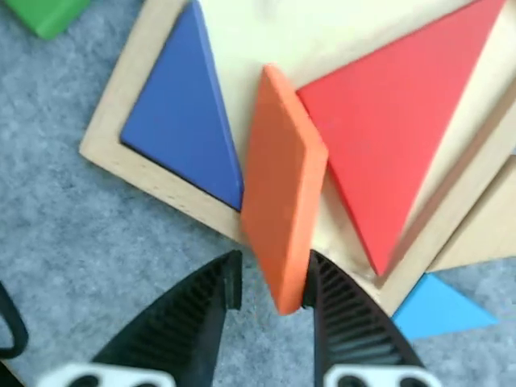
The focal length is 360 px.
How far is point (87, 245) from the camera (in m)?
0.13
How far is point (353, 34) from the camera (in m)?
0.11
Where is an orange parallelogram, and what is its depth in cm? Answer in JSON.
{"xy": [282, 202], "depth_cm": 9.9}
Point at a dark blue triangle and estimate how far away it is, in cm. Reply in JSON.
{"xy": [181, 117], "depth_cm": 11.1}
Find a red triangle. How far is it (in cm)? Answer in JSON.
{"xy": [395, 137], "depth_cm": 11.3}
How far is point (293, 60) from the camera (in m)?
0.12
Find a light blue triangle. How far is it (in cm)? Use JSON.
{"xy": [439, 306], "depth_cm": 12.7}
